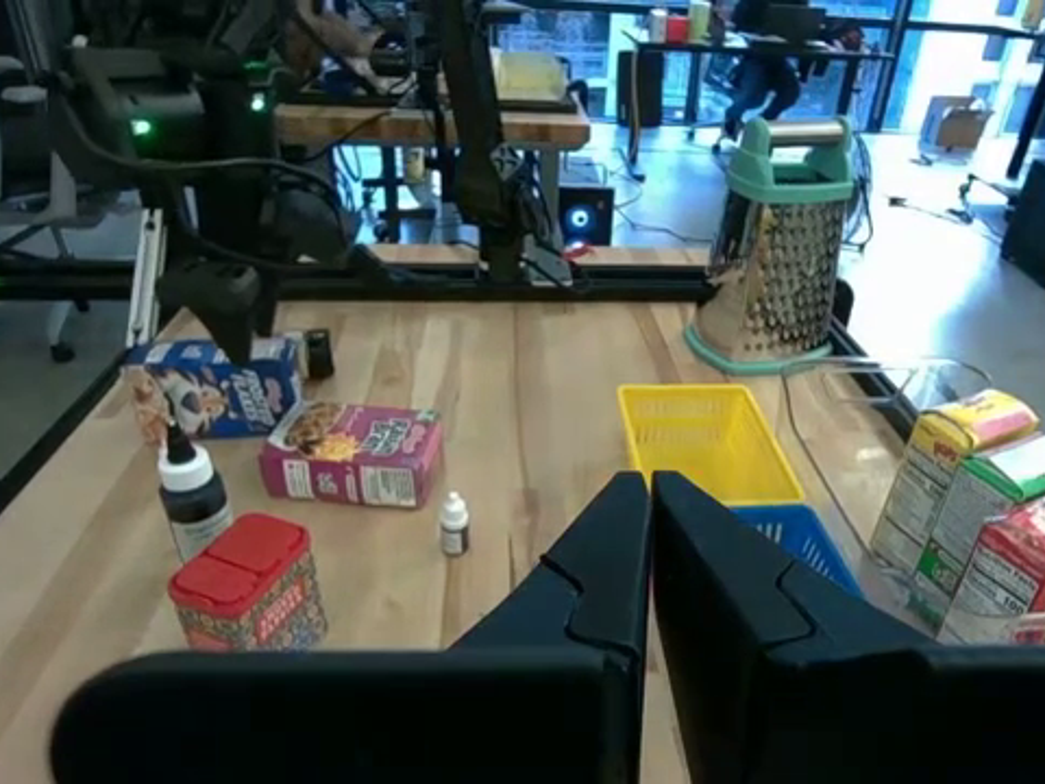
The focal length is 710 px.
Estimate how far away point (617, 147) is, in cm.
387.8
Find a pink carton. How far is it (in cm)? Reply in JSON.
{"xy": [349, 454], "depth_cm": 51.6}
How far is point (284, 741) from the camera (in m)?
0.035
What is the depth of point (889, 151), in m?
4.542
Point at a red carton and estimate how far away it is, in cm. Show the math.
Position in the image: (242, 591)
Endpoints: (170, 585), (316, 579)
Size in pixels = sqrt((316 - 170)^2 + (585 - 579)^2) = 146 px
Real size: about 7.4 cm
Depth = focal length * real size / size in pixels = 710 * 7.4 / 146 = 36.0 cm
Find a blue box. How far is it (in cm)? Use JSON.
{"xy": [229, 401], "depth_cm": 56.9}
